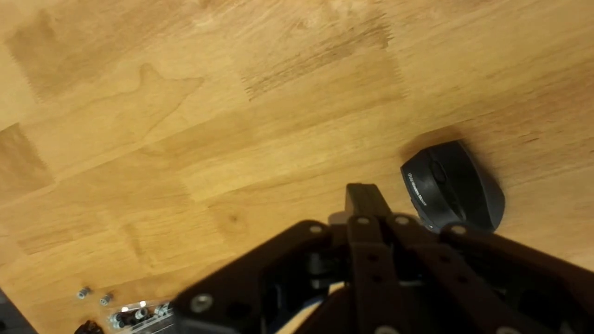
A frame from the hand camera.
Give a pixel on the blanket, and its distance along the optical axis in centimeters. blanket not found
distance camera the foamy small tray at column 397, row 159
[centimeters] not found
